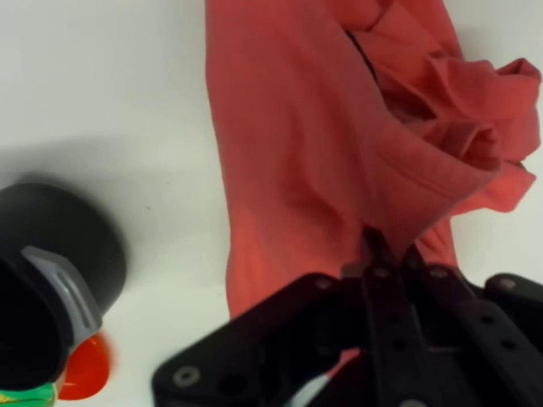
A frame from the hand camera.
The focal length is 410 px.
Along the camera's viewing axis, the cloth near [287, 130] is 0.181 meters out.
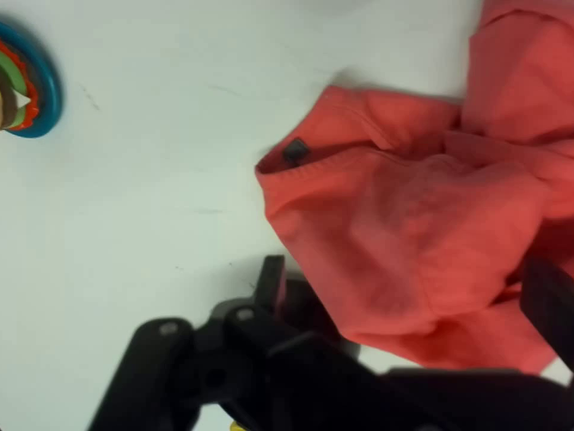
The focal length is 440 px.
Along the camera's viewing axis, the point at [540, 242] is 0.233 meters out.
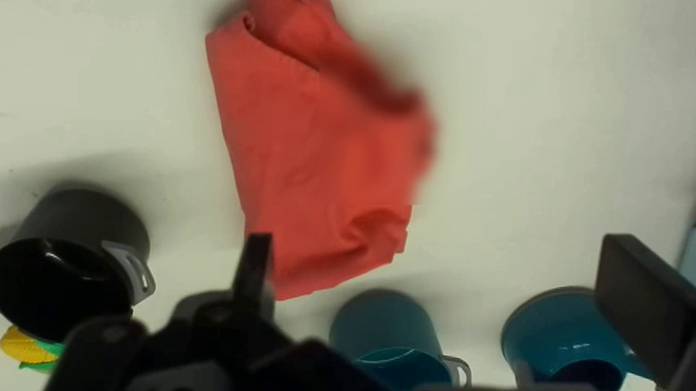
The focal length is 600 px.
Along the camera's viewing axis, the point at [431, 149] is 0.525 meters out.
